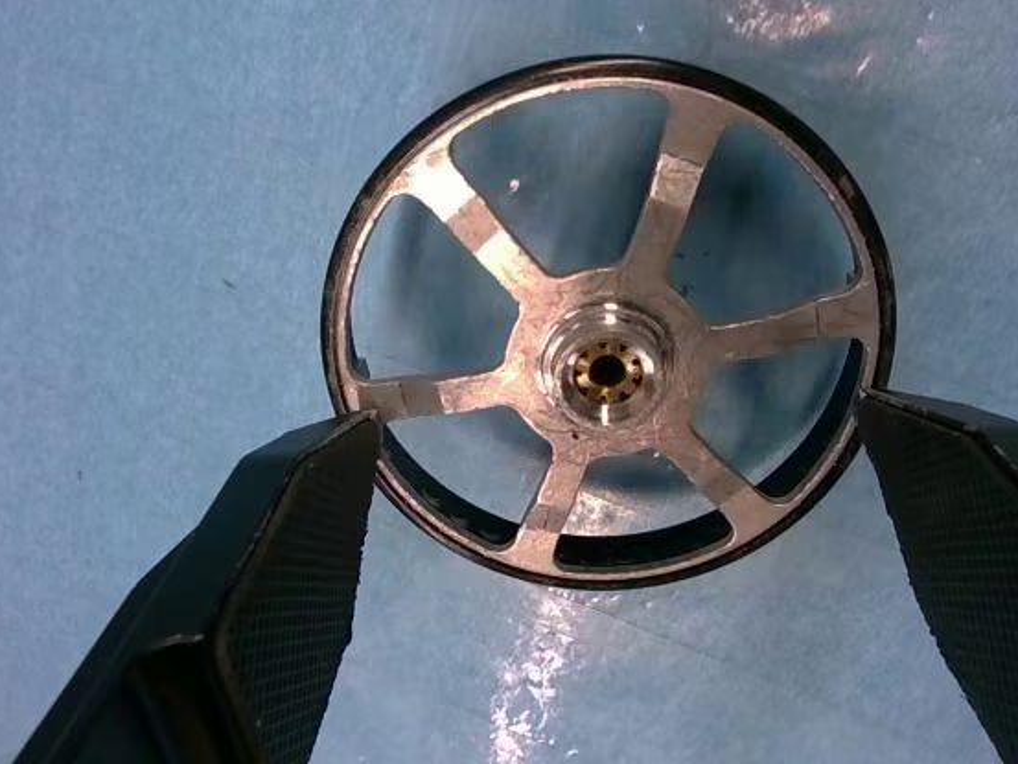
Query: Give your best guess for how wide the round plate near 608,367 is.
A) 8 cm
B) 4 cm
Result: A)
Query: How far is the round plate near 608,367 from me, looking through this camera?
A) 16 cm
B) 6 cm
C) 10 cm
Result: C)
